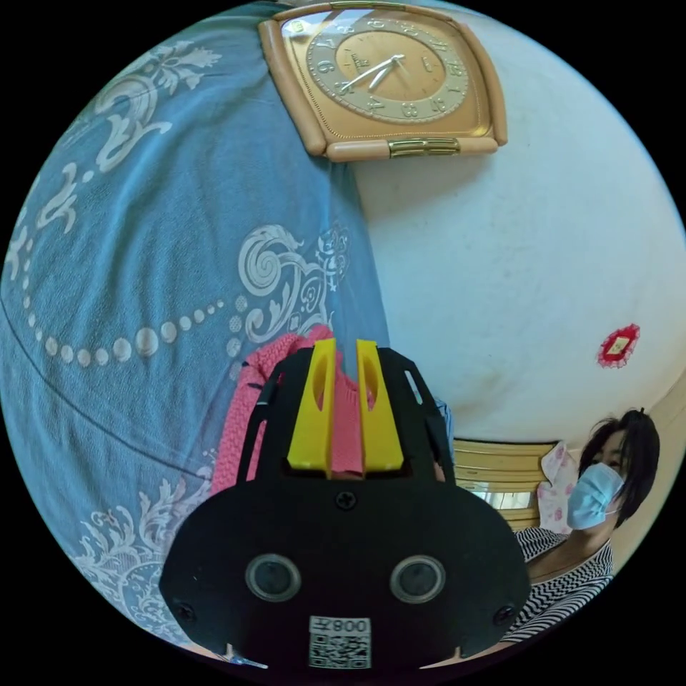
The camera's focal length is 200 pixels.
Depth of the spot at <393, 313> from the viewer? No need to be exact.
around 0.84 meters
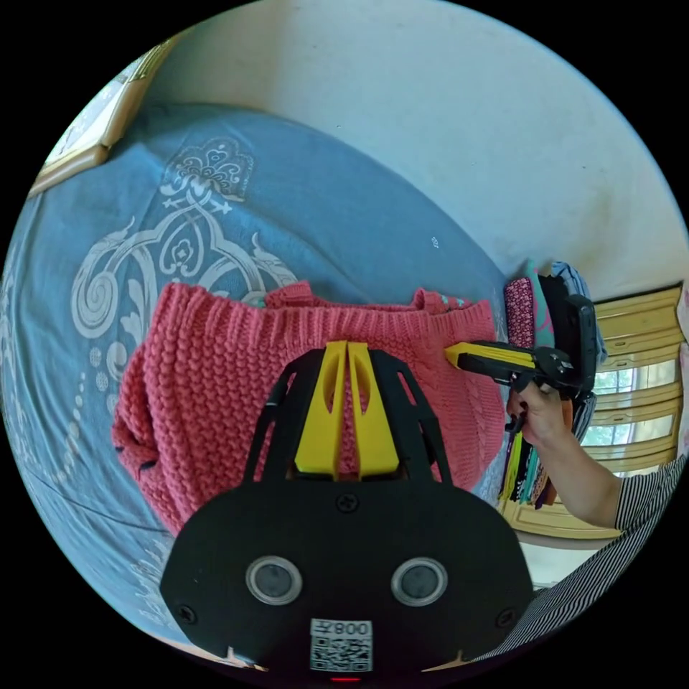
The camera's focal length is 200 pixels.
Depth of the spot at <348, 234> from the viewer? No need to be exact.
around 0.28 meters
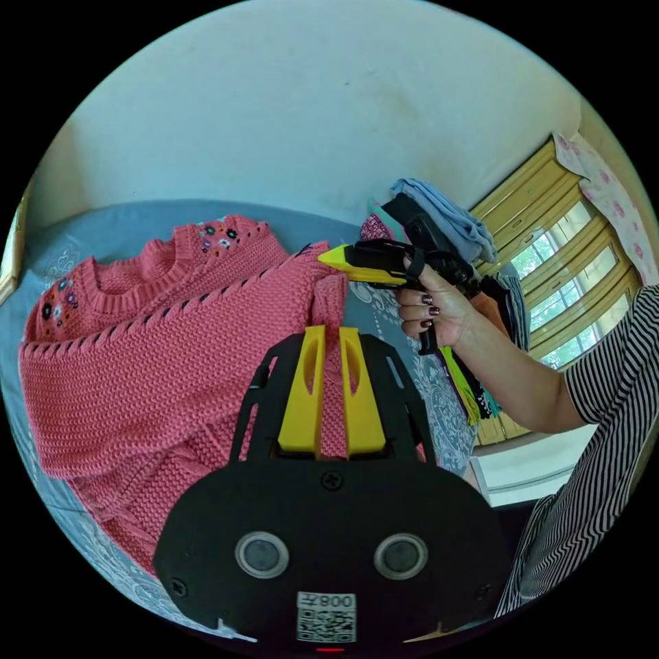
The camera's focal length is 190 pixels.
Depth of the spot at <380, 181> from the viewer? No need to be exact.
around 0.73 meters
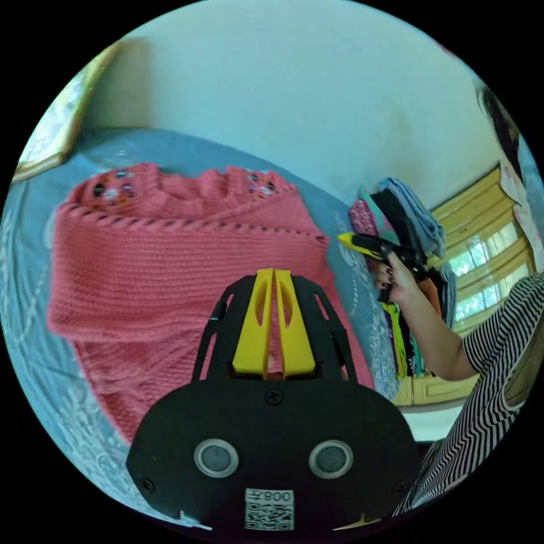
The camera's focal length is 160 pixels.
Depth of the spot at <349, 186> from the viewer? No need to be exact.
around 0.83 meters
